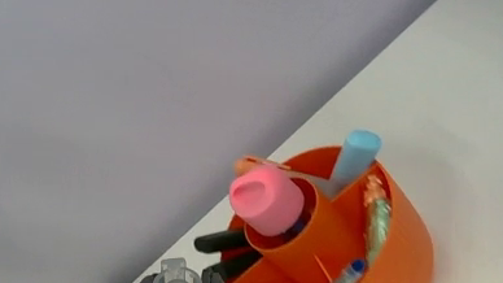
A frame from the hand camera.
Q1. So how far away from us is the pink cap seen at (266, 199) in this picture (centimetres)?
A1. ~33 cm

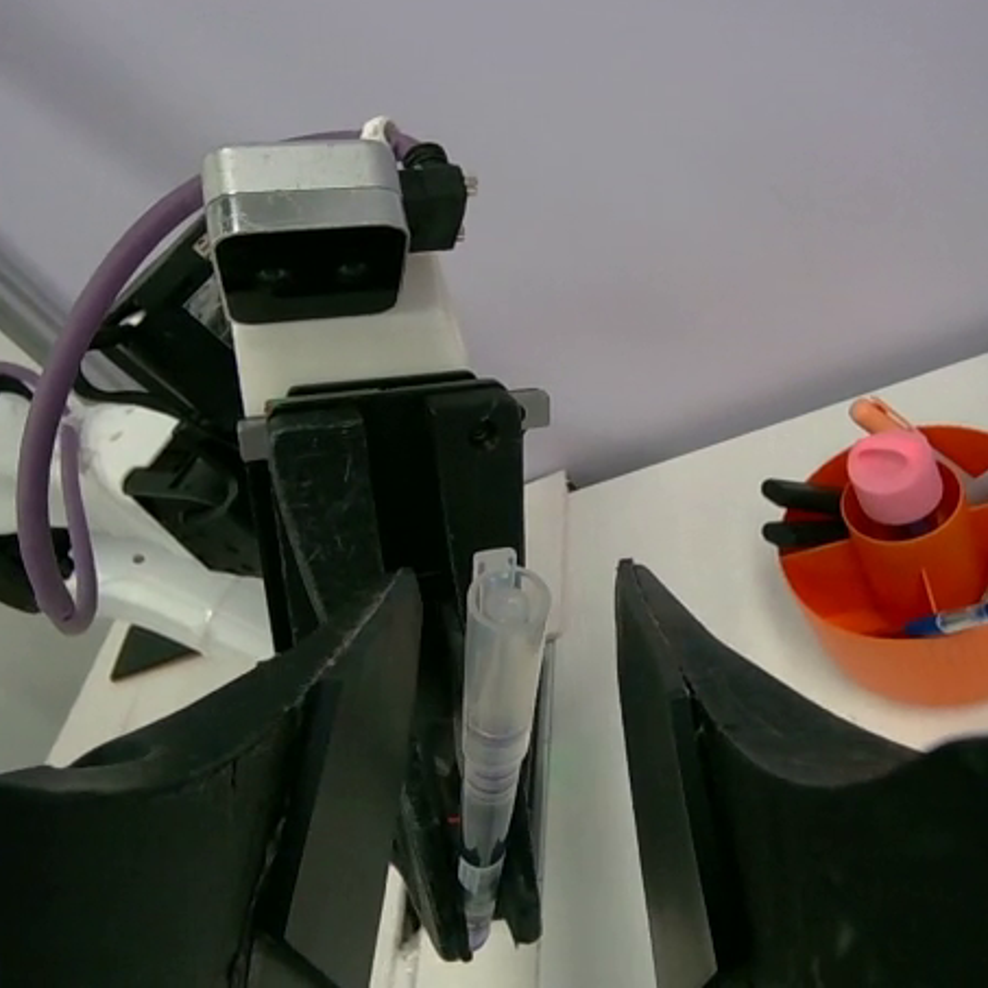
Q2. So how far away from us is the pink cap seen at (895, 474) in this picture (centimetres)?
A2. ~43 cm

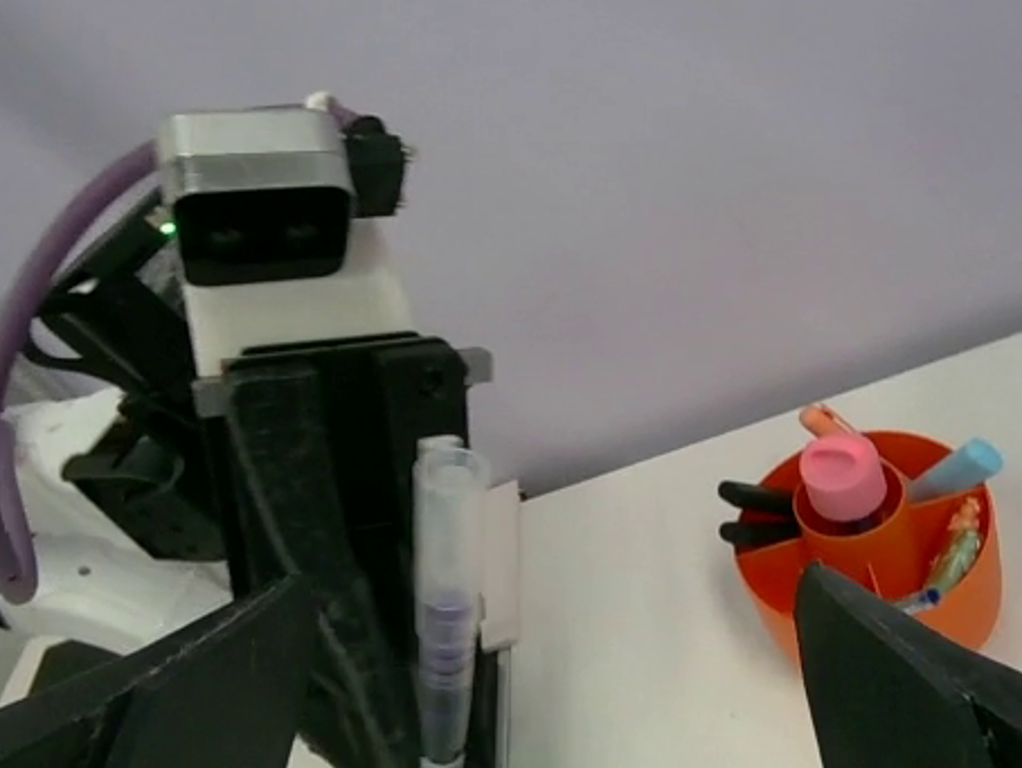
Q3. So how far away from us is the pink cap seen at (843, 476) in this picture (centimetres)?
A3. ~47 cm

